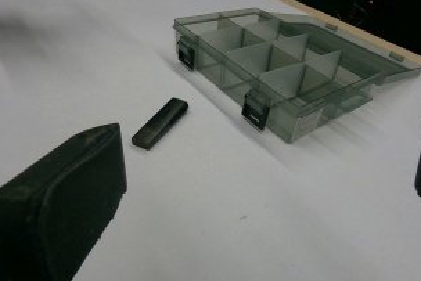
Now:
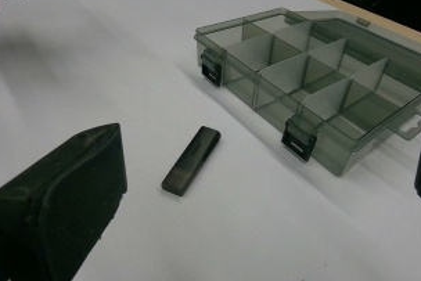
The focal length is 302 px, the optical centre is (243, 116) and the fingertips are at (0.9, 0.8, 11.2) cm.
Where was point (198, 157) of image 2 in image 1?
[166, 120]
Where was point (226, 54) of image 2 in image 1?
[199, 40]
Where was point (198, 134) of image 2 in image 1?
[168, 104]
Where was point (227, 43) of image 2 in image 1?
[201, 31]
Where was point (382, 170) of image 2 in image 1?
[328, 141]
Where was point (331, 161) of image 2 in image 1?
[283, 130]
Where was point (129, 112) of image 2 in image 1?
[109, 86]
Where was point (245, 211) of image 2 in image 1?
[203, 164]
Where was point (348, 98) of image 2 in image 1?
[304, 82]
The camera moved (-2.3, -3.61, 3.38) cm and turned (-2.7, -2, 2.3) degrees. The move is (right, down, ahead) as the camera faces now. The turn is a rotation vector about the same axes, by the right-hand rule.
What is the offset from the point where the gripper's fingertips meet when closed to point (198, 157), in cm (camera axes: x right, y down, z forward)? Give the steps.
Same point in image 1: (166, 120)
Lens distortion: small
Corrected for the turn = (166, 120) rotated by (2.7, 2, -2.3) degrees = (177, 109)
Disparity in y = 109 - 157 = -48 px
Pixels from centre = 109 - 116 = -7 px
Depth = (focal length * move down - pixels from centre * move ahead) / disparity = (302 * (-3.61) - (-7) * 3.38) / (-48) = (-1090.22 - (-23.66)) / (-48) = -1066.56 / (-48) = 22.2 cm
Right of the camera = (x - centre x) * depth / focal length = (198 - 243) * 22.2 / 302 = -3.3 cm
Down from the camera = (y - centre y) * depth / focal length = (157 - 116) * 22.2 / 302 = 3.0 cm
From the fingertips = (right, down, depth) - fingertips = (-3.3, 3.0, 22.2) - (0.9, 0.8, 11.2) = (-4.2, 2.2, 11.0) cm
Would the fingertips close on that exact spot? no
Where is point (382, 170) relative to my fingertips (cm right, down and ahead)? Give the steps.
Same point in image 1: (328, 141)
Lens distortion: small
Corrected for the turn = (328, 141) rotated by (2.7, 2, -2.3) degrees = (340, 123)
Disparity in y = 123 - 170 = -47 px
Pixels from centre = 123 - 116 = 7 px
Depth = (focal length * move down - pixels from centre * move ahead) / disparity = (302 * (-3.61) - 7 * 3.38) / (-47) = (-1090.22 - 23.66) / (-47) = -1113.88 / (-47) = 23.7 cm
Right of the camera: about 11.0 cm
Down from the camera: about 4.3 cm
From the fingertips = (right, down, depth) - fingertips = (11.0, 4.3, 23.7) - (0.9, 0.8, 11.2) = (10.1, 3.5, 12.5) cm
Would the fingertips close on that exact spot? no
